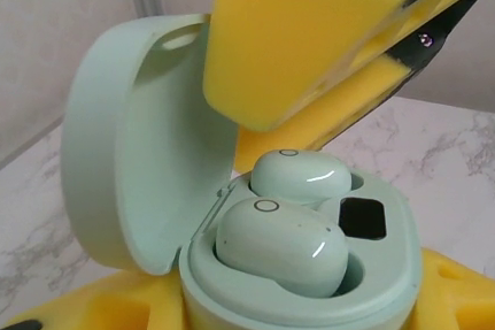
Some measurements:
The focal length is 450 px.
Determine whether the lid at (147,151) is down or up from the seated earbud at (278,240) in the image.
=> Up.
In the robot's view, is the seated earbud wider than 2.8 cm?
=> Nope.
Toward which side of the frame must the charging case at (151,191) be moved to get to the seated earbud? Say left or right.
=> Right.
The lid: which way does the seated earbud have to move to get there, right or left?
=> Left.
